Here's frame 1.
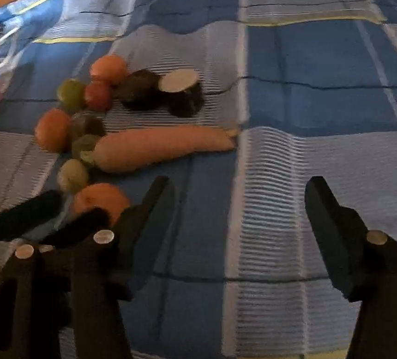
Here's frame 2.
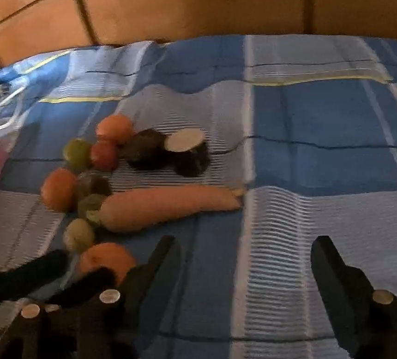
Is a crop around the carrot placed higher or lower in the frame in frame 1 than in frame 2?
higher
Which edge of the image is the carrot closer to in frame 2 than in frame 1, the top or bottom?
bottom
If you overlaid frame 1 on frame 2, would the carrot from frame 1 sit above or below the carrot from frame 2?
above
